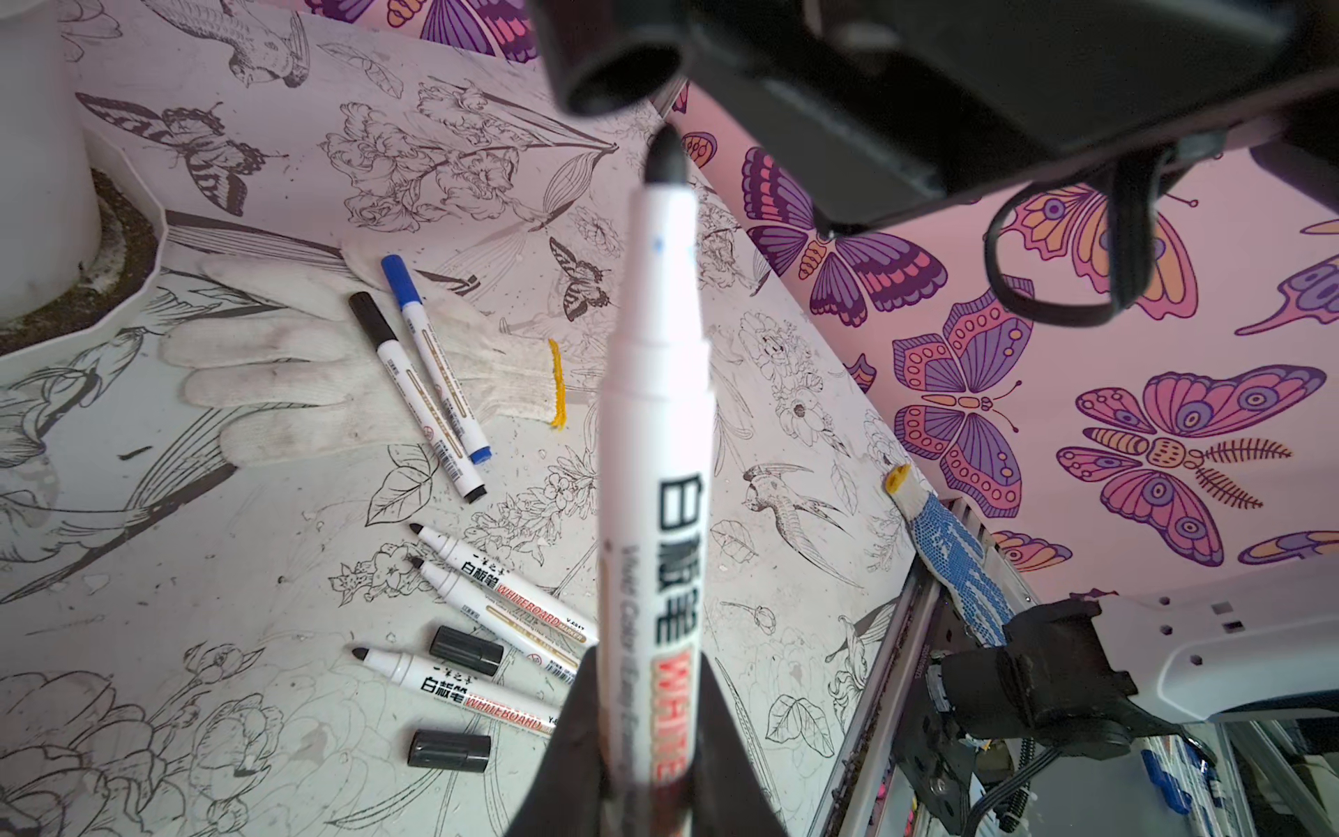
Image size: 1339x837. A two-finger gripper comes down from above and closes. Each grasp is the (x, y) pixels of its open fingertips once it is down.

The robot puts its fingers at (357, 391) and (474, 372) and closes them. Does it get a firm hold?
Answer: Yes

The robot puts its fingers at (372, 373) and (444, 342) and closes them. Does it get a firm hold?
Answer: Yes

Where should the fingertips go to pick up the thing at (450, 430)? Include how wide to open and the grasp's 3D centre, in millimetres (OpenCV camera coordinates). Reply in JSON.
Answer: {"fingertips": [[373, 390], [460, 370]], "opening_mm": 53, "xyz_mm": [-140, -17, 290]}

